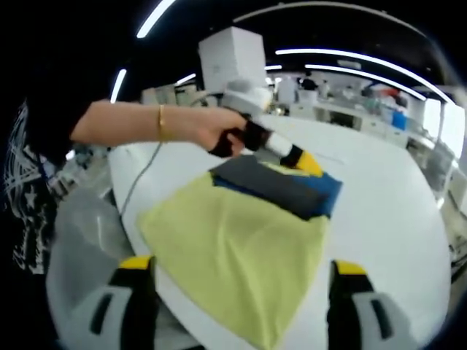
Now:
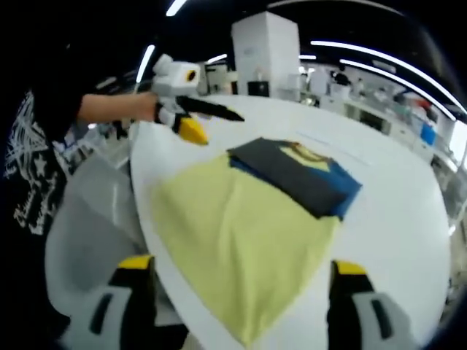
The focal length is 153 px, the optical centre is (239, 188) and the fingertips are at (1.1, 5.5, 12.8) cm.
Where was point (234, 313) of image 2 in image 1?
[248, 324]
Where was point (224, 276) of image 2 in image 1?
[230, 291]
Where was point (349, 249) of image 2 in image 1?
[343, 244]
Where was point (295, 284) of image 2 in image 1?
[300, 286]
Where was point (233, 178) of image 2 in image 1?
[219, 196]
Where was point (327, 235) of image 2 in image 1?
[319, 235]
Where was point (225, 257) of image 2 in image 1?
[227, 272]
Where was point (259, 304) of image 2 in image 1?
[270, 311]
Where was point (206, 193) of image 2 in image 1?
[195, 214]
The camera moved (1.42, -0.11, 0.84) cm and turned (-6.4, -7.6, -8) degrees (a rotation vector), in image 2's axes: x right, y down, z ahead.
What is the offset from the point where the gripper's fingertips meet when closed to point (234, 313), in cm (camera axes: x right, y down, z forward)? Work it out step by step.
In image 1: (248, 324)
Lens distortion: too large to triangulate
Depth by eye ≈ 13.8 cm
Right of the camera ≈ -0.6 cm
Down from the camera ≈ 15.1 cm
From the fingertips = (right, down, depth) − fingertips = (-0.6, 15.1, 13.8) − (1.1, 5.5, 12.8) = (-1.7, 9.6, 1.0) cm
Between the fingers? no
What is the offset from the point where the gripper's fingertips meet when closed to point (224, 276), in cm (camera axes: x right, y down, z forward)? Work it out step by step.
In image 1: (230, 291)
Lens distortion: too large to triangulate
Depth by eye ≈ 17.9 cm
Right of the camera ≈ -2.0 cm
Down from the camera ≈ 11.8 cm
From the fingertips = (right, down, depth) − fingertips = (-2.0, 11.8, 17.9) − (1.1, 5.5, 12.8) = (-3.1, 6.3, 5.1) cm
Between the fingers? no
